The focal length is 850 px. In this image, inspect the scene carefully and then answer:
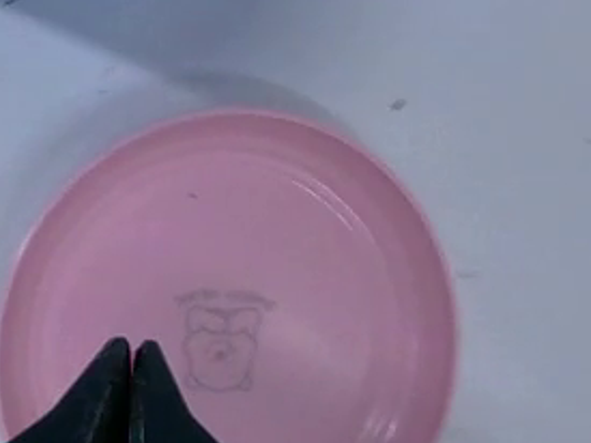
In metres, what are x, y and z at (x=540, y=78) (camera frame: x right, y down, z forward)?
(0.113, -0.067, 0.420)

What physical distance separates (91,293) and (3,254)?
39mm

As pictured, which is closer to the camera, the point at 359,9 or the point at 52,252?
the point at 52,252

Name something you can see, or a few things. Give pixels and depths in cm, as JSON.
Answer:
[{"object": "pink plate", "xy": [297, 256], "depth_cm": 36.9}]

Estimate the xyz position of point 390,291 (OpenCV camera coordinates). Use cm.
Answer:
(4.0, 3.1, 38.4)

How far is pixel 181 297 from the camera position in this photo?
0.349 m

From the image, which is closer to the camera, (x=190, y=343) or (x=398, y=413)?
(x=190, y=343)

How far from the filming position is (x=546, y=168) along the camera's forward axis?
16.65 inches

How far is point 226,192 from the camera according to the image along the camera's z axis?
1.166 ft

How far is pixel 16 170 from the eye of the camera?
1.053 ft

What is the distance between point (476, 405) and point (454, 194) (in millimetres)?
100

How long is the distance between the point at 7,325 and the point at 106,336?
4.2 centimetres

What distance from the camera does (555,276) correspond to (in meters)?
0.427

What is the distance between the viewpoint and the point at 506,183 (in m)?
0.414

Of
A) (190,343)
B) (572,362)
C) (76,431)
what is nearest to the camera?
(76,431)

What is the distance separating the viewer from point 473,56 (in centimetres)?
40.4

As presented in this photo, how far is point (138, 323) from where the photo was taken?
1.121ft

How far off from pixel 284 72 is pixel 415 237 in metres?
0.090
